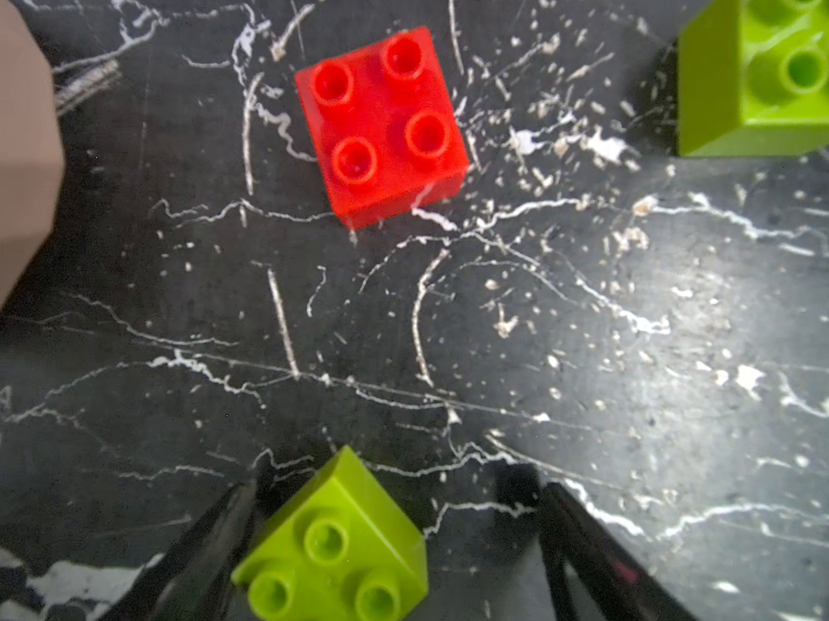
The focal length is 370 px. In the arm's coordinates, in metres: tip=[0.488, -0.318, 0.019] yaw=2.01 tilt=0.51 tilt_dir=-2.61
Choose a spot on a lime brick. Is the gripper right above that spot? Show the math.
Lime brick: at (334, 549)
Spot straight below the gripper: (398, 504)
Gap right in the picture ≈ -0.013 m
Gap up in the picture ≈ 0.000 m
Picture right, in the arm's axes = (cos(yaw), sin(yaw)) = (cos(2.01), sin(2.01)) = (-0.425, 0.905)
Picture up, in the arm's axes = (-sin(yaw), cos(yaw)) = (-0.905, -0.425)
Move = gap right × picture right + gap up × picture up = -0.013 × (-0.425, 0.905) + 0.000 × (-0.905, -0.425) = (0.006, -0.012) m
New position = tip + move = (0.488, -0.318) + (0.006, -0.012) = (0.494, -0.330) m
Distance to move = √(0.006² + (-0.012)²) = 0.013 m
Lined up (within 0.02 m)? 0.013 < 0.02, so yes
